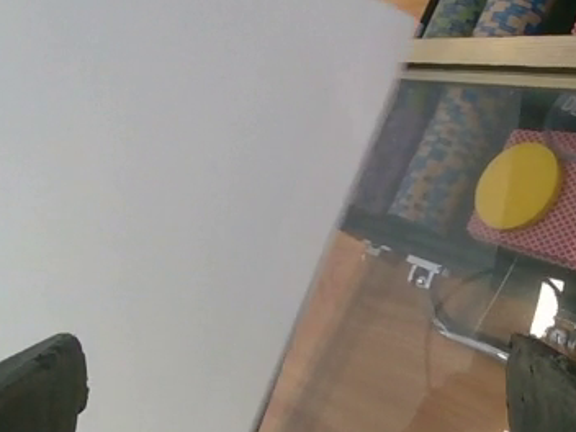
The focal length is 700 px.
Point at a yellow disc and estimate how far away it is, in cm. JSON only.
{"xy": [522, 177], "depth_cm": 36.3}
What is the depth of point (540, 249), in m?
0.34
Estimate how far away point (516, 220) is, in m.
0.36
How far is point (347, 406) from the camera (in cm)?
44.1
